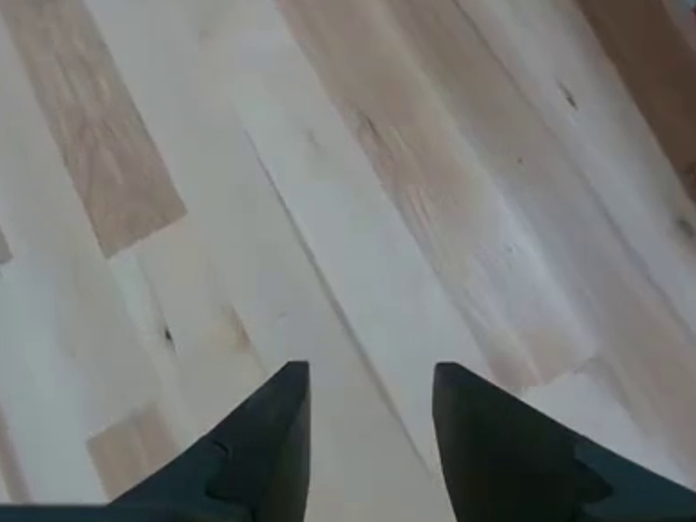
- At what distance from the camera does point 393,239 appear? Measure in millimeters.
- About 268 millimeters.
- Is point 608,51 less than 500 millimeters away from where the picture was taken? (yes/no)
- Yes.
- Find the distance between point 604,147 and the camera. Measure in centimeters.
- About 26.8 centimeters.
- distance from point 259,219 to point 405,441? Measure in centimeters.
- About 12.0 centimeters.
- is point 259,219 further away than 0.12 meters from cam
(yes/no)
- Yes.
